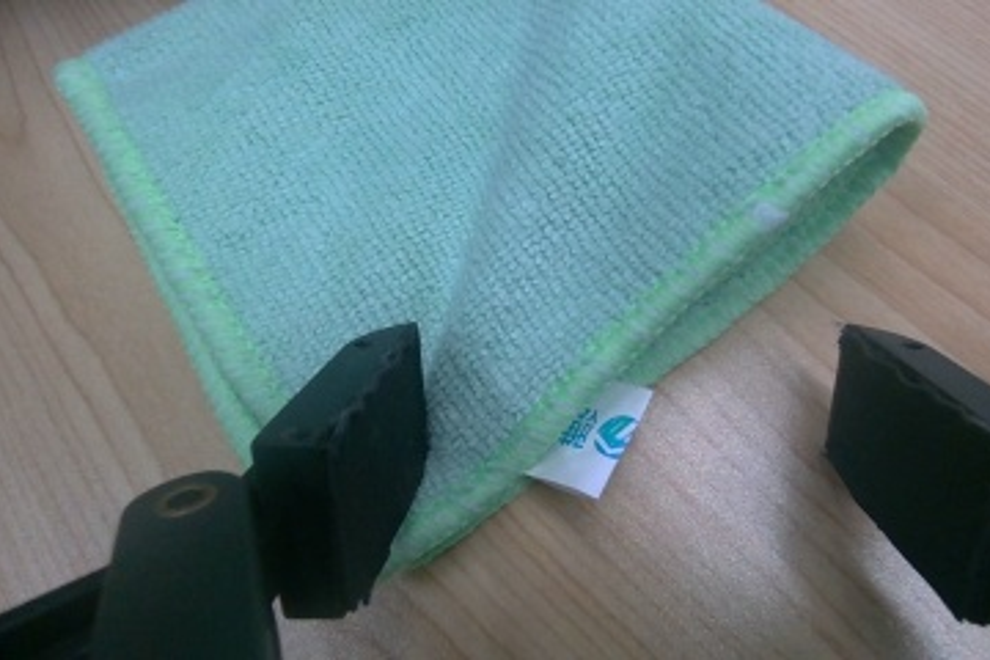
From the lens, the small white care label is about 0.093 m away.
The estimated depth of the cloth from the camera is 0.103 m.
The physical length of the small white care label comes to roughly 0.021 m.
